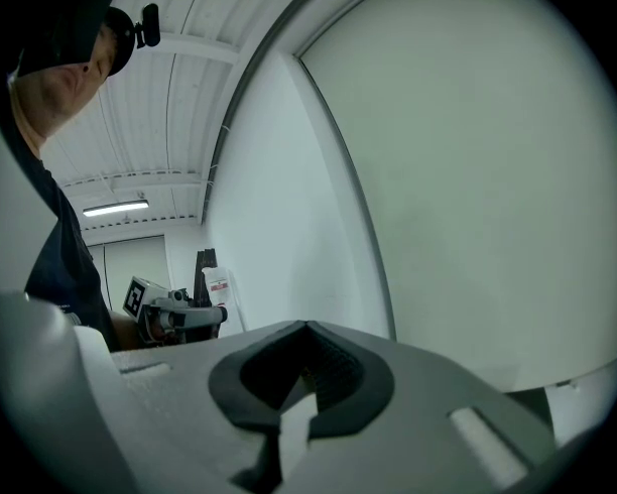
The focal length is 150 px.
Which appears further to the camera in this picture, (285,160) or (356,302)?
(285,160)

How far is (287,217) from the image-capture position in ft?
2.175

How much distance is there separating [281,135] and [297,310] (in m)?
0.841

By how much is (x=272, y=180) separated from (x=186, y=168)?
2.114 m

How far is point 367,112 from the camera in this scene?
0.443 meters

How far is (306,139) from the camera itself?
0.509m

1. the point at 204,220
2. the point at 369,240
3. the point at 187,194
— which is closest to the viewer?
the point at 369,240

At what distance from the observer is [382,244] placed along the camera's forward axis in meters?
0.489

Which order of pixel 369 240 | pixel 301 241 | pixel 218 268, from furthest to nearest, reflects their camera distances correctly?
pixel 218 268
pixel 301 241
pixel 369 240

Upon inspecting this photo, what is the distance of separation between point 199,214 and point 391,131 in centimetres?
374.9

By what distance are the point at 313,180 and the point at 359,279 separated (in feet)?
1.213

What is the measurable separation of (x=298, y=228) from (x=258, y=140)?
2.193 feet

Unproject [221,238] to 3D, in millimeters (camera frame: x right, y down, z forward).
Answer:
(-1167, -114, 1871)

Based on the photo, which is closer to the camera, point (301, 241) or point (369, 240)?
point (369, 240)

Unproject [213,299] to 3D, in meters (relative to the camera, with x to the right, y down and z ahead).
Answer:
(-1.038, 0.579, 1.453)

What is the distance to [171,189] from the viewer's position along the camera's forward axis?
2.031m

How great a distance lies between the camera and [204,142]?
1469 millimetres

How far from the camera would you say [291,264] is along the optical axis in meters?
0.684

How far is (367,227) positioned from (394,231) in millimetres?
95

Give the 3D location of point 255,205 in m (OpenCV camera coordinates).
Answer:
(-0.333, -0.264, 0.910)

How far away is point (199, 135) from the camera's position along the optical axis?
1.336m

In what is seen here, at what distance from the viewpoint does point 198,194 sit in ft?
8.179
